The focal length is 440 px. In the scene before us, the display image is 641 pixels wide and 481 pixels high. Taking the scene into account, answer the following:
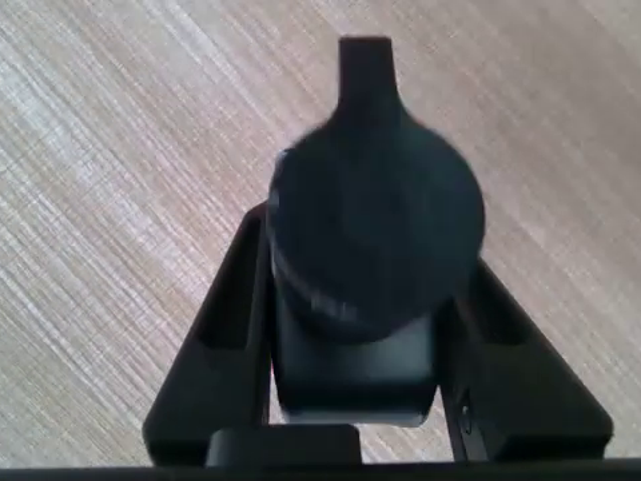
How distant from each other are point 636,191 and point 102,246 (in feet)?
0.832

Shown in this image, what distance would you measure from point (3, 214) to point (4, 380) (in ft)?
0.235

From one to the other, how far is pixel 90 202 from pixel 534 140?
210 mm

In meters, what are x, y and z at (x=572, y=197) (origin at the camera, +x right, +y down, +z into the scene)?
(0.121, -0.021, 0.214)

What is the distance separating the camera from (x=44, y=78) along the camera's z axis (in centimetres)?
19.3

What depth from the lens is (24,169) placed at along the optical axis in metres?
0.189

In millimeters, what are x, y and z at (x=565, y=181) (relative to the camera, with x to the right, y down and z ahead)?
(118, -29, 215)

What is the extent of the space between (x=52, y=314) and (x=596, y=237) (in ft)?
0.829

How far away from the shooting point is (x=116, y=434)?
0.607 ft

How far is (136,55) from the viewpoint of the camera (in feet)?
0.651

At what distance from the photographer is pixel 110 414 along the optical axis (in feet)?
0.607

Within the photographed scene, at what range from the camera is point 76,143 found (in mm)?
192

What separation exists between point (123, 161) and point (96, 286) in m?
0.057

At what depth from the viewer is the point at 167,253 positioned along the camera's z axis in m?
0.192

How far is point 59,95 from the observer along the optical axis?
0.633 ft

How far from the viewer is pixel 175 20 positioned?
202 millimetres

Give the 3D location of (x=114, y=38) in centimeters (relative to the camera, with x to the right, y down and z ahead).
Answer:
(-9.6, -9.4, 19.8)

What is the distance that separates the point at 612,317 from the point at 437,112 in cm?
12.8
